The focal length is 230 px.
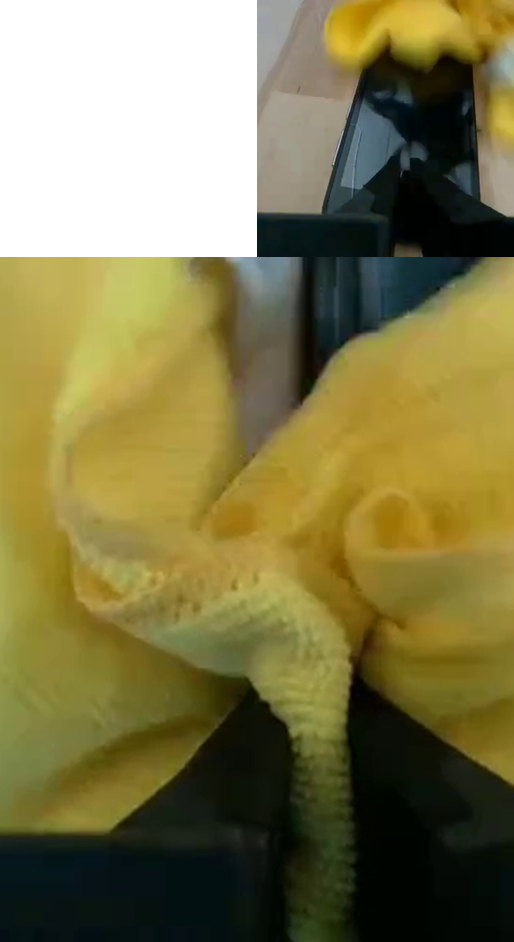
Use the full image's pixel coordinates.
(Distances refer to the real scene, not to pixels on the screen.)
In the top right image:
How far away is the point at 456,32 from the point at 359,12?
0.196 ft

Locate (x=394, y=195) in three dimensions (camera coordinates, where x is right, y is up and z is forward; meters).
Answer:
(0.003, -0.021, 0.071)

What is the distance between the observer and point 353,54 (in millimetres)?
139

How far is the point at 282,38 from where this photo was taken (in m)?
0.145

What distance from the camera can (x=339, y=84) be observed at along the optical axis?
0.435 ft

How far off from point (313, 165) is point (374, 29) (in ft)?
0.289

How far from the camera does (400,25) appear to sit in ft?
0.456

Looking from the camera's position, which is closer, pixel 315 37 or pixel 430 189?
pixel 430 189

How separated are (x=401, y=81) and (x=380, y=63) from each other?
0.72 inches

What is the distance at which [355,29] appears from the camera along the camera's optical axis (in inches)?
5.59

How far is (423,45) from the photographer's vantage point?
13.5cm

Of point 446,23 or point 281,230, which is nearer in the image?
point 281,230

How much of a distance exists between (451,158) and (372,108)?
0.162 feet

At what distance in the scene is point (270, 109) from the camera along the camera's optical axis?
11.9cm

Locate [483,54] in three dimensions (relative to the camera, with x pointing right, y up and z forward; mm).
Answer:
(61, 46, 145)

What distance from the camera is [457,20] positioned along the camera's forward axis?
0.466 ft

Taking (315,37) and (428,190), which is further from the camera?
(315,37)
